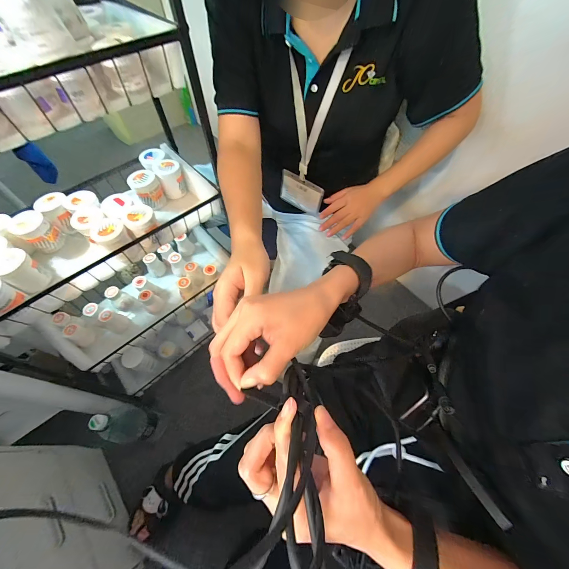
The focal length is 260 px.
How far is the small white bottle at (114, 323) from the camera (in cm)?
69.2
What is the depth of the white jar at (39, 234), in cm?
51.2
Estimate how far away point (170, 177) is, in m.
0.572
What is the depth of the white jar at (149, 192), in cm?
57.8
